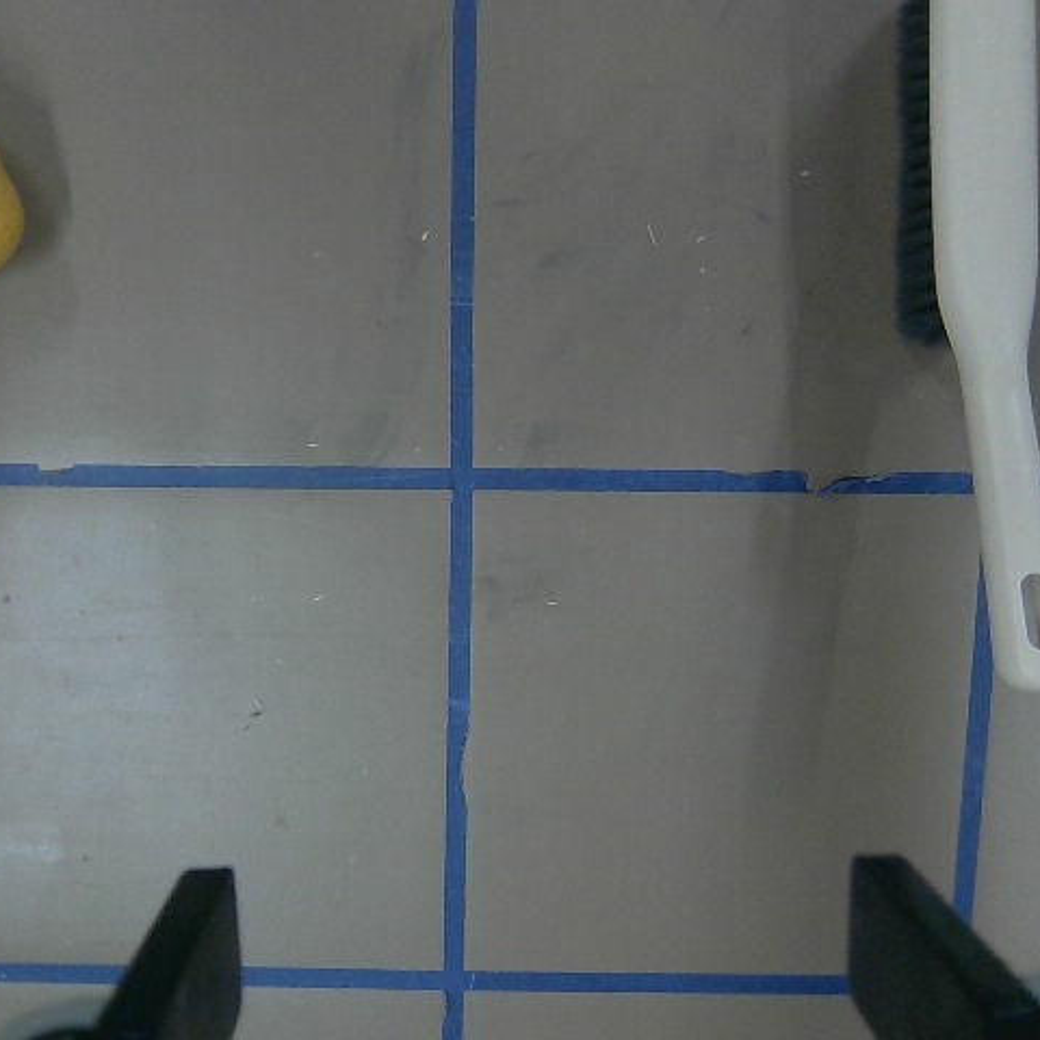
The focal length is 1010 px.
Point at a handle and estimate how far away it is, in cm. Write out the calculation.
Location: (1023, 590)
Opposite edges: (992, 364), (1037, 690)
Span in pixels = √((1037 − 992)² + (690 − 364)²) = 329 px
Real span ≈ 12.4 cm
Depth = focal length × real span / span in pixels = 1010 × 12.4 / 329 = 38.1 cm
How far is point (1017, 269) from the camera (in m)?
0.38
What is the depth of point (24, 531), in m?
0.45
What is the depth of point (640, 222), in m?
0.43
